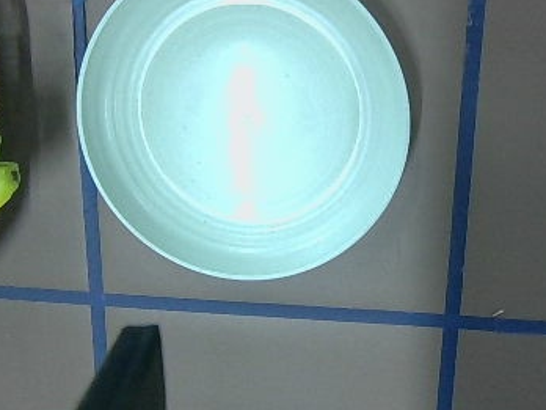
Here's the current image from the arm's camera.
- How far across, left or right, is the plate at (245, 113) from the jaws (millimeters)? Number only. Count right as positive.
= -69
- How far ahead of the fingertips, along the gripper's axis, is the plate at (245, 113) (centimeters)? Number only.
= 29.3
